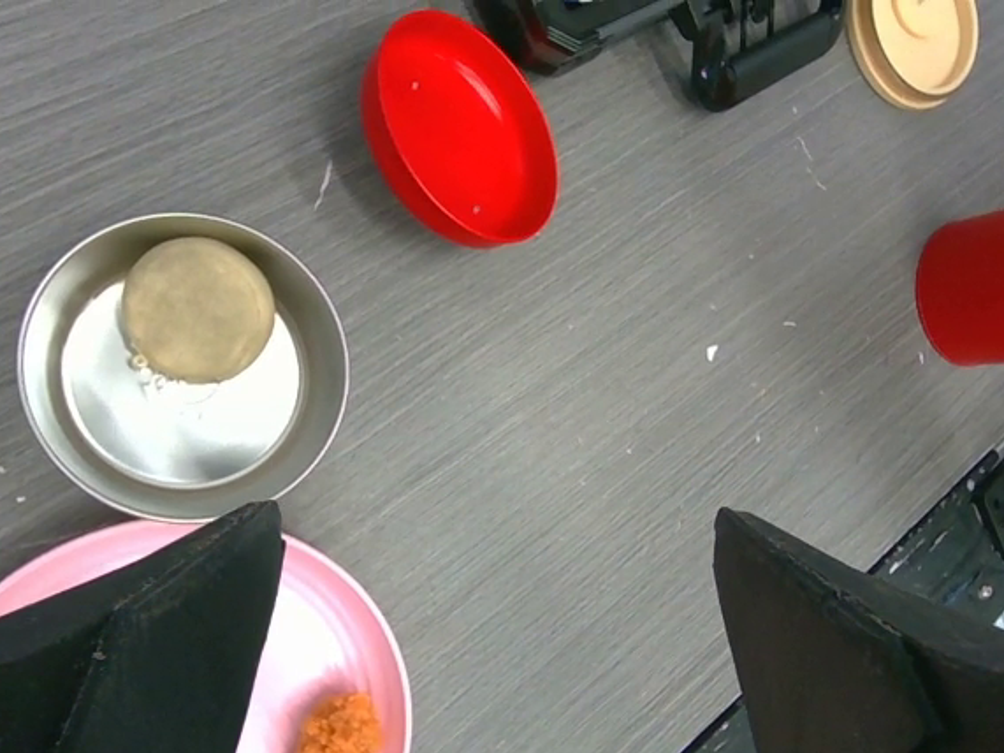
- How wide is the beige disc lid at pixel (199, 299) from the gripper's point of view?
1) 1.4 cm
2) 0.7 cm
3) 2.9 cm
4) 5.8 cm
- 4)
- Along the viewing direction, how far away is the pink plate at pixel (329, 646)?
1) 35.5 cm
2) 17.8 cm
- 1)
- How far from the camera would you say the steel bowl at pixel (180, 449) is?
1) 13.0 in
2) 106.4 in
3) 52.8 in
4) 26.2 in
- 1)
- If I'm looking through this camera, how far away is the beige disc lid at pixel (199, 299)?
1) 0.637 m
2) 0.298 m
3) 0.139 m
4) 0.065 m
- 2)
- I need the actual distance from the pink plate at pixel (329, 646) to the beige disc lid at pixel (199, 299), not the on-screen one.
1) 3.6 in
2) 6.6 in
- 2)
